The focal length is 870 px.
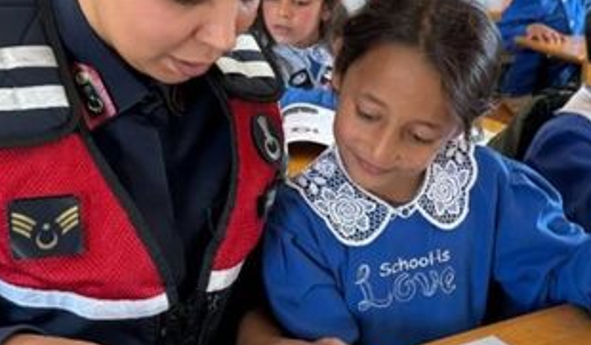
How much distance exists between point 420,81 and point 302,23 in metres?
1.28

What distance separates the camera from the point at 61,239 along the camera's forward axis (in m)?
0.83

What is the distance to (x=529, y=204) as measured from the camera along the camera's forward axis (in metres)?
1.14

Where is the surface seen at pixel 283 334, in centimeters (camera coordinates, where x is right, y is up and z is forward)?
(-1, -19, 104)

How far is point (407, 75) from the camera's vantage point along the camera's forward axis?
104cm

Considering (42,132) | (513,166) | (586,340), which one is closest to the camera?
(42,132)

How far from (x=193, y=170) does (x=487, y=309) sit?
468 mm

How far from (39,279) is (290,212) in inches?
12.7

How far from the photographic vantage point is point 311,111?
1.73m

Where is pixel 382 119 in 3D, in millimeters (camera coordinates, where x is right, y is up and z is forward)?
(106, 65, 1051)

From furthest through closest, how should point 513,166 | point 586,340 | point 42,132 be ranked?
point 513,166 → point 586,340 → point 42,132

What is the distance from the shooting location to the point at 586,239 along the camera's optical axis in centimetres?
111

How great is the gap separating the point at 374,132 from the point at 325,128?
62 cm

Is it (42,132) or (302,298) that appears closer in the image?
(42,132)

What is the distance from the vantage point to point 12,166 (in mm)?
802

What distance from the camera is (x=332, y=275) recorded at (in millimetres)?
1057

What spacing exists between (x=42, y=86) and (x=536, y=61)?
8.94 feet

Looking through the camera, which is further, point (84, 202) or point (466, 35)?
point (466, 35)

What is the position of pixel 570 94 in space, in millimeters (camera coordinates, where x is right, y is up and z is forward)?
(546, 155, 1672)

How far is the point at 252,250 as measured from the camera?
40.7 inches

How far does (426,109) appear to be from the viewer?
3.41 ft

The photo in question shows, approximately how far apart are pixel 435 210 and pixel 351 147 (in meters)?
0.14
